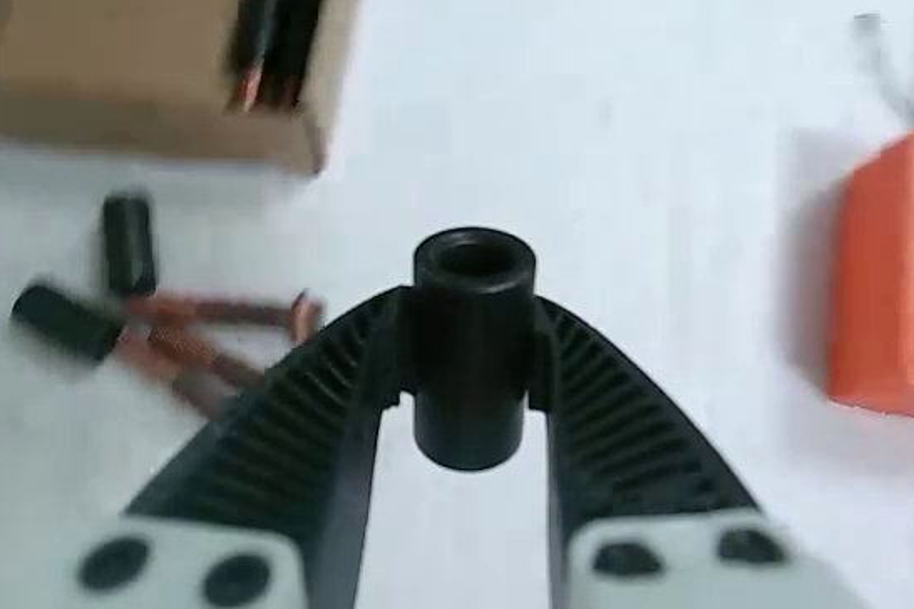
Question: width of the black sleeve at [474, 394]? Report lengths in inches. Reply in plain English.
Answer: The breadth of the black sleeve at [474, 394] is about 0.9 inches.

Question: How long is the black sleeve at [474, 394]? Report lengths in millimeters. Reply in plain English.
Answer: The estimated length of the black sleeve at [474, 394] is 44 millimeters.

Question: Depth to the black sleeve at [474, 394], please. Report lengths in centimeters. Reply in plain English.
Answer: The camera sees the black sleeve at [474, 394] at a depth of 13.1 centimeters.

